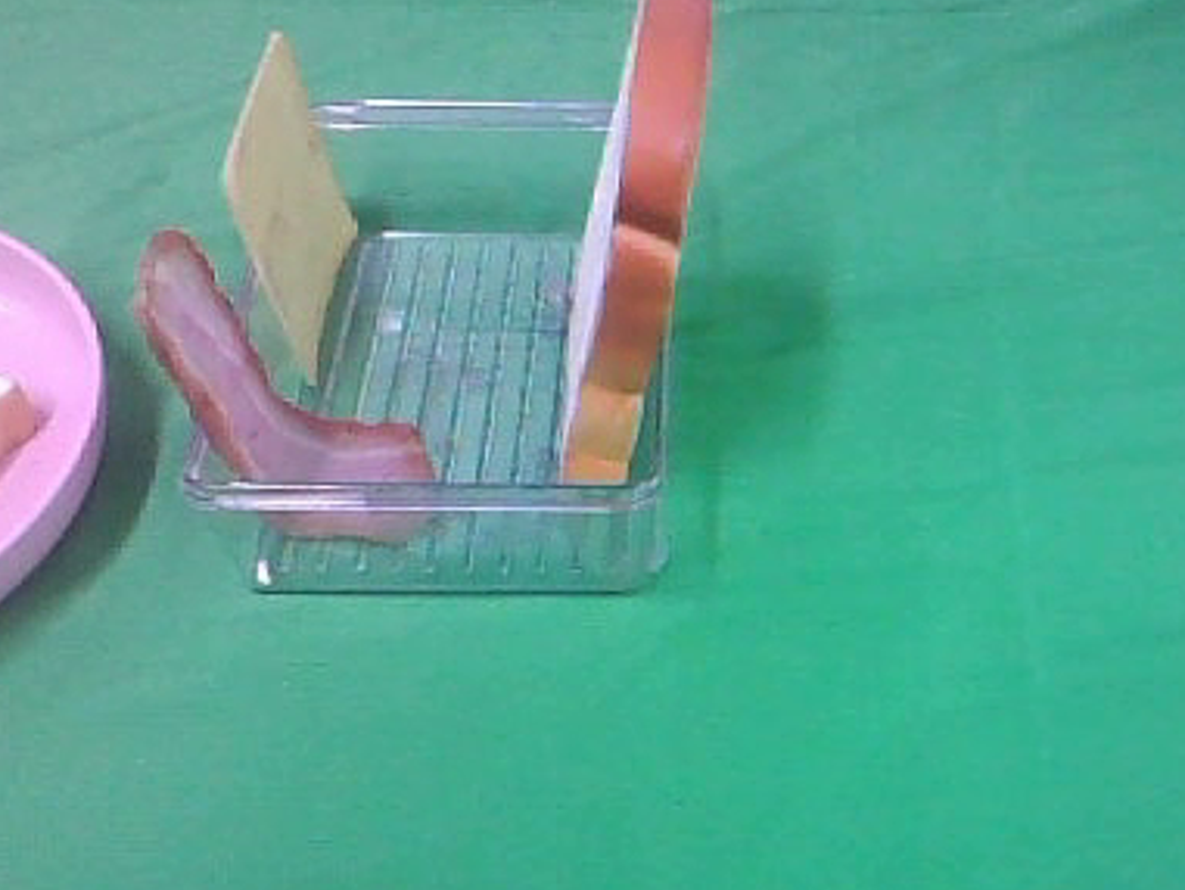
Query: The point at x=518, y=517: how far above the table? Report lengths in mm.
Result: Its height is 20 mm.
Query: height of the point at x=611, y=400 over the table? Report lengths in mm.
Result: Its height is 40 mm.
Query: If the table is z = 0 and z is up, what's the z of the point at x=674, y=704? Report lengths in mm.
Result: Its height is 0 mm.
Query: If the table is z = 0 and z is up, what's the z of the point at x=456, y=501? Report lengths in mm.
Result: It's 28 mm up.
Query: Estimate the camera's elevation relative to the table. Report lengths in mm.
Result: It's 351 mm up.
